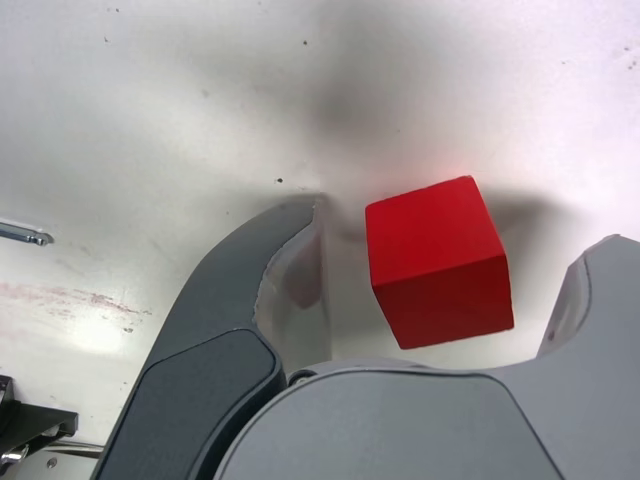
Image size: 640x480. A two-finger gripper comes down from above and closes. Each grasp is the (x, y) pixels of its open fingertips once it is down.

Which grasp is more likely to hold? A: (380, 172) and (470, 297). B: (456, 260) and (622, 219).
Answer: A

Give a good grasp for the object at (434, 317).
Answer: [[364, 261], [519, 223]]

